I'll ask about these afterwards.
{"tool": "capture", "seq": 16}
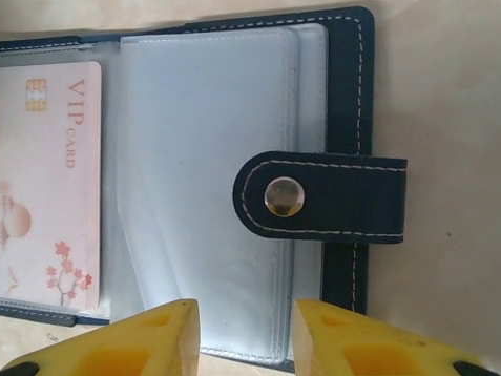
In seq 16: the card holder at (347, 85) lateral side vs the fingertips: right
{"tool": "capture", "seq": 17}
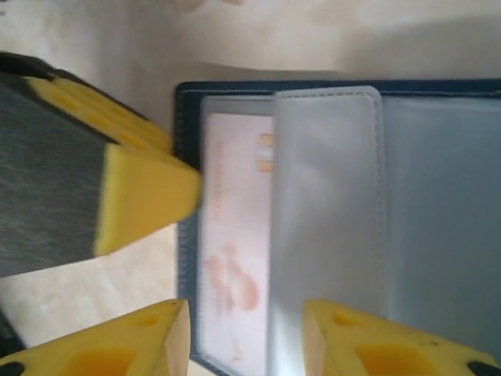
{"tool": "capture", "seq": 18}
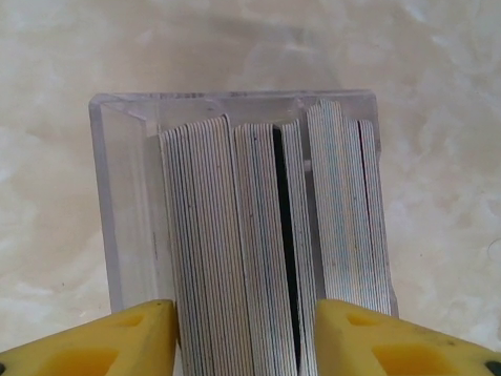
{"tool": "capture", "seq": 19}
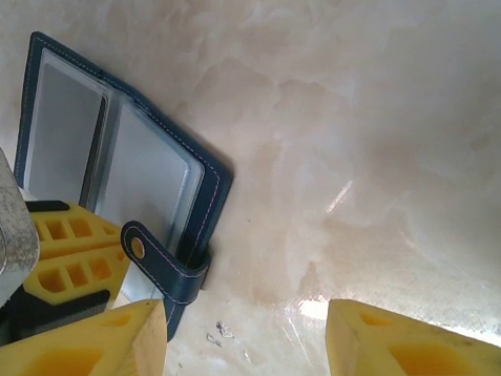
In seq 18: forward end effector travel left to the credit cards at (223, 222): 2.2 cm
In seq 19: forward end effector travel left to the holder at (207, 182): 8.0 cm
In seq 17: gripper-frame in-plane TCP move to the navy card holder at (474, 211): right 5.1 cm; up 2.2 cm
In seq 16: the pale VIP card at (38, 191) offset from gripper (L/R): left 7.5 cm
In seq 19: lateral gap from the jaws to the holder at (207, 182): left 1.5 cm
